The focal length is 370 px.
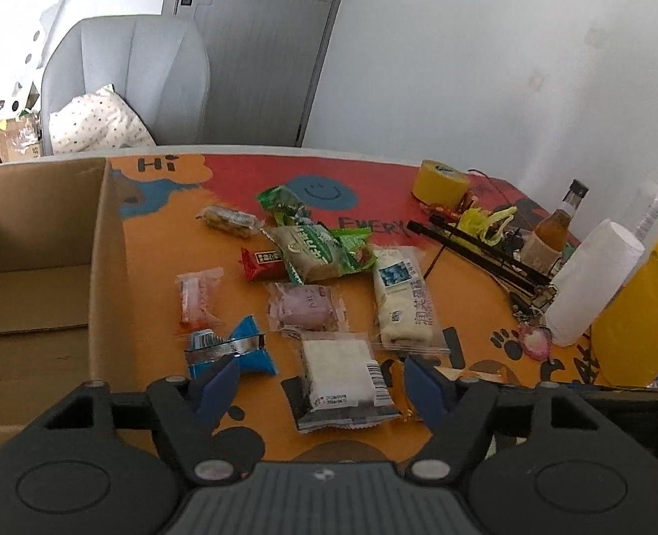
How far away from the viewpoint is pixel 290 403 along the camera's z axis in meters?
0.237

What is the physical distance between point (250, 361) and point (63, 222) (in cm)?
17.8

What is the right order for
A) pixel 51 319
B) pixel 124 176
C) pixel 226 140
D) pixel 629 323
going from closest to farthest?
pixel 51 319
pixel 629 323
pixel 124 176
pixel 226 140

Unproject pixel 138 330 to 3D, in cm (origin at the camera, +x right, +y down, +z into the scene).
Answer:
(-14.1, 4.6, 24.6)

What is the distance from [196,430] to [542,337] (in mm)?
381

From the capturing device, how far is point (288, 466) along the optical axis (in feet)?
0.198

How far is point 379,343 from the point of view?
11.62 inches

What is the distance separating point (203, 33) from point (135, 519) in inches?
77.02

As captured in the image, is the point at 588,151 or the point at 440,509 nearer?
the point at 440,509

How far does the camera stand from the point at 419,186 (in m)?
0.530

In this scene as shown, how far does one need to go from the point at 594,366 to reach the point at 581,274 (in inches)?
4.81

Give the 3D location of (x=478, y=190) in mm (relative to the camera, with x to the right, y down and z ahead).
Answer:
(286, -148, 659)

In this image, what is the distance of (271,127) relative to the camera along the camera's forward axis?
1975 millimetres

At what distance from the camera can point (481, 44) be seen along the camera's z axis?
852 millimetres

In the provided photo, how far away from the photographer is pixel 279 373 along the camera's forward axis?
0.254m

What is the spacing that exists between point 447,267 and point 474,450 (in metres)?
0.367

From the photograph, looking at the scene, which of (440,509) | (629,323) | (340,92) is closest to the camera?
(440,509)

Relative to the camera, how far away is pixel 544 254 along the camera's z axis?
1.433 ft

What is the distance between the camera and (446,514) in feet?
0.152

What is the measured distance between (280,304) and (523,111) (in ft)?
2.740

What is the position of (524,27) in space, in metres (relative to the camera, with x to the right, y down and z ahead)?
(0.506, -0.621, 0.706)

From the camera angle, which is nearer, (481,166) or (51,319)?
(51,319)

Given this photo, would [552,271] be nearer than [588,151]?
Yes
